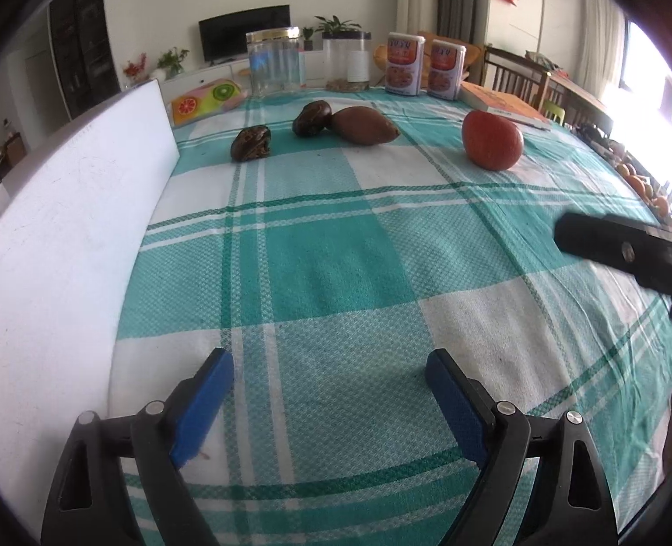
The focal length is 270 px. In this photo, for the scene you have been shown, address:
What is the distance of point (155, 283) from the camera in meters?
0.14

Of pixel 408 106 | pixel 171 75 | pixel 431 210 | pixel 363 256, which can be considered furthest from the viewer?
pixel 171 75

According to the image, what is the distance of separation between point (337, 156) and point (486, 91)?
1.555ft

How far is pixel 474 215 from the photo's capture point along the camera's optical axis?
18.2 cm

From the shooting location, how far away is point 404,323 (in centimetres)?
12.8

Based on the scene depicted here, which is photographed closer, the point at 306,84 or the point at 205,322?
the point at 205,322

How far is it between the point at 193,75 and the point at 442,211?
9.188 feet

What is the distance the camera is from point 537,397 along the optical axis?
0.10m

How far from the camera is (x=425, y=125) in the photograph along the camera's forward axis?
0.30 metres

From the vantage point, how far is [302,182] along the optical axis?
20.3cm

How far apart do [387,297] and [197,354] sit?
0.330ft

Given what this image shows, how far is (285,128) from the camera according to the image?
27.8 cm

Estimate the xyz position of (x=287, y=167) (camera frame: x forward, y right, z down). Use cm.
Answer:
(21.9, -4.2, -9.1)

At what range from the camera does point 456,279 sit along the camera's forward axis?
0.474 ft

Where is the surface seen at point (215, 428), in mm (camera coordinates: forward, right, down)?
(94, -51, 67)

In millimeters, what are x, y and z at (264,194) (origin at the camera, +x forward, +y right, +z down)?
(194, -54, -60)

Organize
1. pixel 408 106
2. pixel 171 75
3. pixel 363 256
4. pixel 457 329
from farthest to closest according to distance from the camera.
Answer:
pixel 171 75
pixel 408 106
pixel 363 256
pixel 457 329

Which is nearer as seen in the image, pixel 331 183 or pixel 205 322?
pixel 205 322

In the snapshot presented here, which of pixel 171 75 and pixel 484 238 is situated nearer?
pixel 484 238

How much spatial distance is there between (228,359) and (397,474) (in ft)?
0.29

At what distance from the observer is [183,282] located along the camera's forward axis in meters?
0.14

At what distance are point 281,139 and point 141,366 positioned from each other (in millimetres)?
246

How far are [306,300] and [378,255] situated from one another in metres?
0.05
